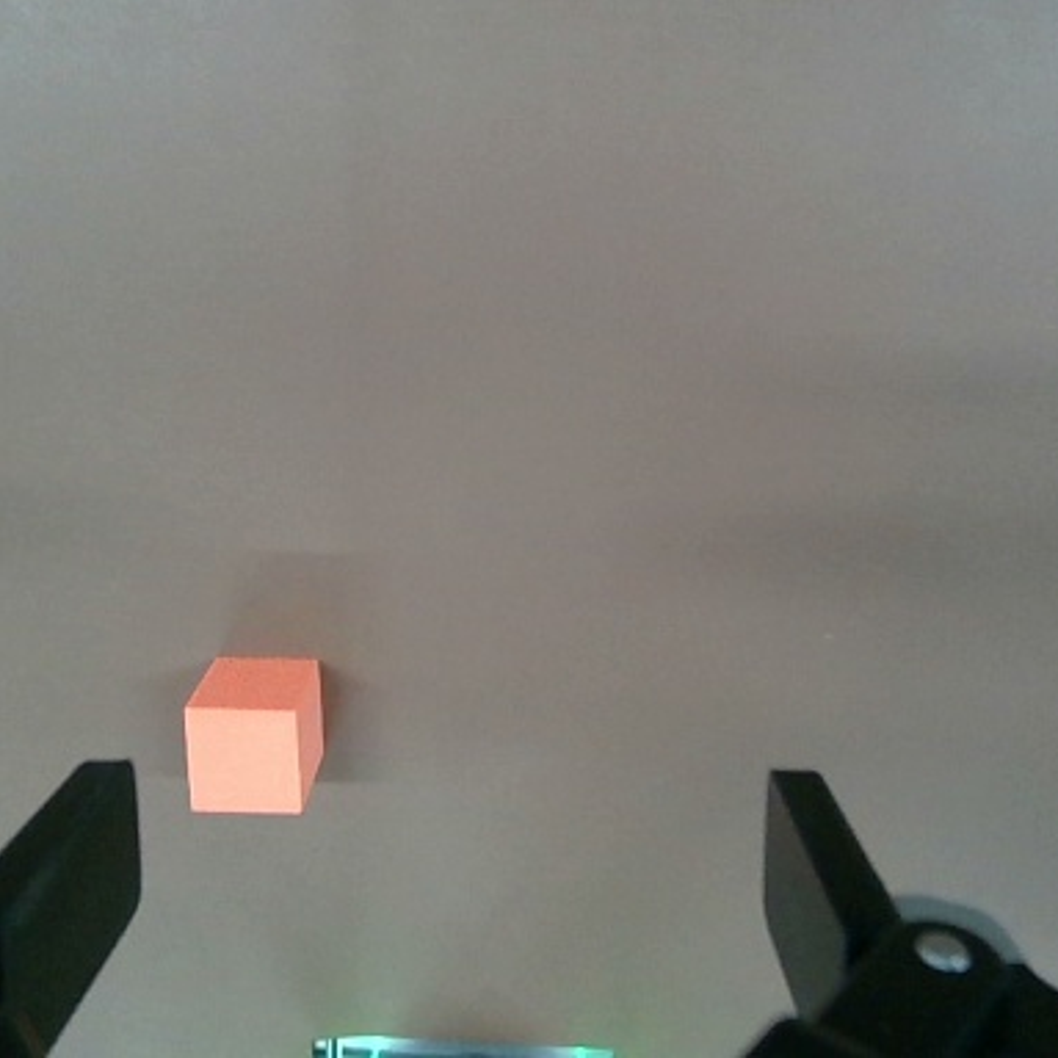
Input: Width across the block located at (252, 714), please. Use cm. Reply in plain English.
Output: The real width of the block located at (252, 714) is roughly 7.2 centimetres.
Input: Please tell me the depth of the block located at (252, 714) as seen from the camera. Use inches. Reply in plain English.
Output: The block located at (252, 714) sits 22.1 inches from the camera.
